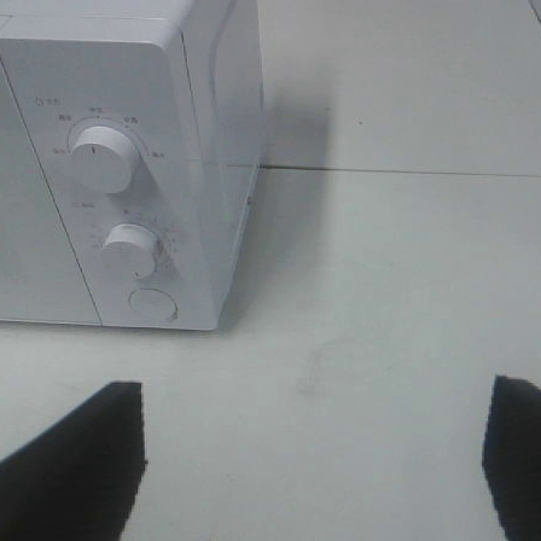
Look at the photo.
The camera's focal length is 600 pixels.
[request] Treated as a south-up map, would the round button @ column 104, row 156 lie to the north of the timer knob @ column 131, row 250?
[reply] No
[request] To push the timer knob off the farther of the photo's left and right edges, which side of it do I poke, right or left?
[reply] Left
